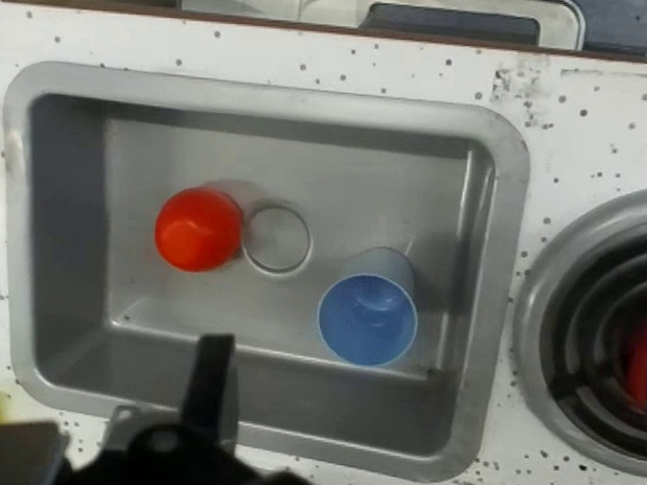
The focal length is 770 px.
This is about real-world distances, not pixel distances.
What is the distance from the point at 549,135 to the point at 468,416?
5.29 inches

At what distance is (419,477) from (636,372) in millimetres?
113

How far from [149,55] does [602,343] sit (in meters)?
0.24

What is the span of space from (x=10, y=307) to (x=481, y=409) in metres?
0.24

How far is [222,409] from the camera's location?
0.13 metres

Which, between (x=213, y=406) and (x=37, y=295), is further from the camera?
(x=37, y=295)

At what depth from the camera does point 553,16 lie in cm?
43.1

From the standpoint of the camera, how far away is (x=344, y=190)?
16.17 inches

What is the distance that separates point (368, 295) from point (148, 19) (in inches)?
6.43

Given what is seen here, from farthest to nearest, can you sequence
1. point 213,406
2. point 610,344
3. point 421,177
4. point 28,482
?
point 421,177
point 610,344
point 213,406
point 28,482

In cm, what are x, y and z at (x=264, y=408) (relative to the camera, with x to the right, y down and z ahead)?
(-3.0, 8.6, 39.3)

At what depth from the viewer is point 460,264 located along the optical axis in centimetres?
39.6

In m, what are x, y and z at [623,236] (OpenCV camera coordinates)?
(0.132, -0.002, 0.339)

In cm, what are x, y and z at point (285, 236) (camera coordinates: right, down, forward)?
(-2.1, -0.3, 42.3)

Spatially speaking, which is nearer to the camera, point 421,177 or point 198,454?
point 198,454

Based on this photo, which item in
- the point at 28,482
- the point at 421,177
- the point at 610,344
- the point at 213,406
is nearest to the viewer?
the point at 28,482

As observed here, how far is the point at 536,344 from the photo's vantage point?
1.158 feet

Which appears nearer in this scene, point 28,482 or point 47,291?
point 28,482

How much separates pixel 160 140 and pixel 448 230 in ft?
0.54

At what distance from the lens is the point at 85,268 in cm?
41.8

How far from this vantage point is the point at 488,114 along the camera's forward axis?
1.071 feet

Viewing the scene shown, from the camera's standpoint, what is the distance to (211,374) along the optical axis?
0.443ft

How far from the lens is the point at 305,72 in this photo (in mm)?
337
